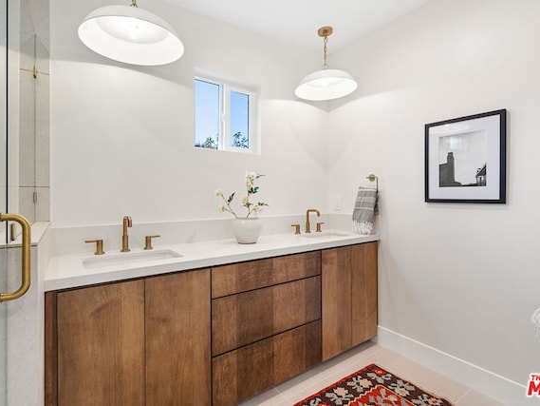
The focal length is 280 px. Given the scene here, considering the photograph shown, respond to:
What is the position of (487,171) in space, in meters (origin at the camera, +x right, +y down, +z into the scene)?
(1.35, -0.19, 1.77)

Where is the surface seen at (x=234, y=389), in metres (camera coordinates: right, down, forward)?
(-0.20, 1.05, 1.60)

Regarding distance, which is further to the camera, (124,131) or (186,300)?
(124,131)

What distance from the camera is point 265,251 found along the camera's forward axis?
173 cm

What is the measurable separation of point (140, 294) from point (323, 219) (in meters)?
1.90

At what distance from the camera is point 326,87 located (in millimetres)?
2311

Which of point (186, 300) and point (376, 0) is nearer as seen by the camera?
point (186, 300)

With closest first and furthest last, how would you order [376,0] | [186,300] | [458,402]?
1. [186,300]
2. [458,402]
3. [376,0]

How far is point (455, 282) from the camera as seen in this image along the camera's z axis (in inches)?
76.9

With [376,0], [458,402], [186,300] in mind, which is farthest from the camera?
[376,0]

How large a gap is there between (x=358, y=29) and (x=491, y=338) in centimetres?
247

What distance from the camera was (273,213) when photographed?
8.22 ft

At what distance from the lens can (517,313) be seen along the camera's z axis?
168 centimetres

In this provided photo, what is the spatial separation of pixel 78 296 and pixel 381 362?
206 centimetres

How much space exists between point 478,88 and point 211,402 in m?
2.45

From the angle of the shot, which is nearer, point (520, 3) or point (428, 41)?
point (520, 3)

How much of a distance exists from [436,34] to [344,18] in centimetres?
68

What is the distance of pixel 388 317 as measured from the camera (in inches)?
92.7

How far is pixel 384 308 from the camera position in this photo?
2380 mm

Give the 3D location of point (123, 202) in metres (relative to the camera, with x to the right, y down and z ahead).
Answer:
(-0.94, -0.01, 1.83)

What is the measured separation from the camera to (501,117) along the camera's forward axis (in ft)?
5.59

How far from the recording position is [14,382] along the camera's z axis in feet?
3.29

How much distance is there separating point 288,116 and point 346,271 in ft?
4.73
